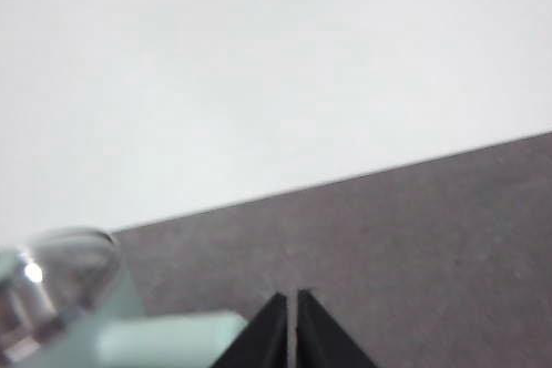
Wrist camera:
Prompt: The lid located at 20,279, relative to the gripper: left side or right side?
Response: My answer: left.

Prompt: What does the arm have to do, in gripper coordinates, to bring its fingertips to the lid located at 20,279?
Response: Move 16.6cm to the left, 9.2cm down and 16.5cm forward.

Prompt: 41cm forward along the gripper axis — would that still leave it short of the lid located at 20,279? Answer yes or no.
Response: no

